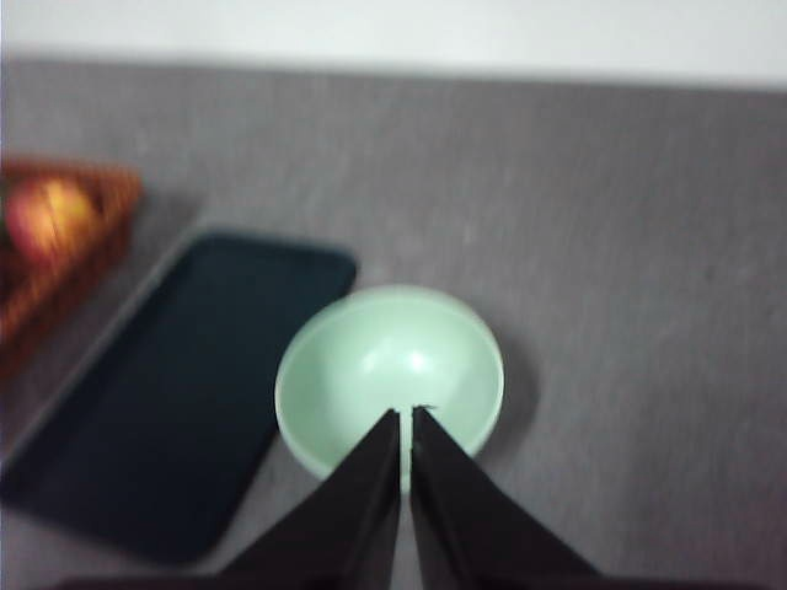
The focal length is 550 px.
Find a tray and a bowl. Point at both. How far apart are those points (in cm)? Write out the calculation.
Tray: at (174, 393), depth ~ 39.9 cm
Bowl: at (387, 370), depth ~ 40.2 cm
Offset across the image ~ 15.3 cm
Depth offset = 40.2 - 39.9 = 0.3 cm
Distance = sqrt(offset across the image**2 + depth offset**2) = sqrt(15.3**2 + 0.3**2) = 15.3 cm
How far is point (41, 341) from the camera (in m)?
0.440
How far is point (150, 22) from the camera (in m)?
0.735
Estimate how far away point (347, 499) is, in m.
0.084
